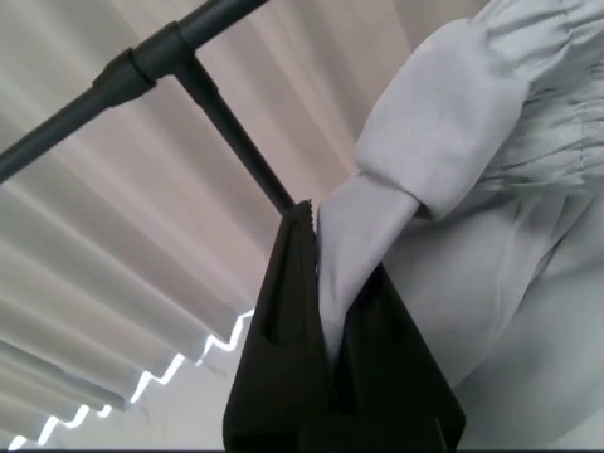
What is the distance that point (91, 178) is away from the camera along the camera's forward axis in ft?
3.70

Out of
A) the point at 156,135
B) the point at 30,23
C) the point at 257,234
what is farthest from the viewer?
the point at 257,234

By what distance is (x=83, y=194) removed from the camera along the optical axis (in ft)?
3.78

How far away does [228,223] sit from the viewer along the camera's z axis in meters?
1.30

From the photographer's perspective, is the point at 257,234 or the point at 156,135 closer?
the point at 156,135

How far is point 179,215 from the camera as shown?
1275mm

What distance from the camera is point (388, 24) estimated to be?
102.3cm

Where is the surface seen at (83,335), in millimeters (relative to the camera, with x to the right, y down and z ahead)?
(-810, 404, 1471)

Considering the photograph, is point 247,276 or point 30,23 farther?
point 247,276

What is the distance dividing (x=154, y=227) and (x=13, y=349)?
0.76 meters

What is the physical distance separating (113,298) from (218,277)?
14.57 inches

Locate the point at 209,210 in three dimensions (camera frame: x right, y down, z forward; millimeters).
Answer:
(-287, -49, 1260)

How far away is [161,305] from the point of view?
1468mm

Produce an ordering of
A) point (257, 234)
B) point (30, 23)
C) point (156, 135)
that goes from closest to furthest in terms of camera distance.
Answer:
point (30, 23) < point (156, 135) < point (257, 234)

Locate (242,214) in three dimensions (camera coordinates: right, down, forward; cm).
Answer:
(-18.9, -3.8, 128.7)

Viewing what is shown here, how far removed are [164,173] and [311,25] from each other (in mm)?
557

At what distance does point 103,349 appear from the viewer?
60.67 inches

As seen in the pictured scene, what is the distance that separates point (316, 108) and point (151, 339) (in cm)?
107.5

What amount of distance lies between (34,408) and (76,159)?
1.29 meters

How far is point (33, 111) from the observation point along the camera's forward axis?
0.96 m

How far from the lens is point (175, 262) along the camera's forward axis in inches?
55.33

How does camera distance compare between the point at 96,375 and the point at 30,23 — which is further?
the point at 96,375

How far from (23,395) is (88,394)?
276 mm
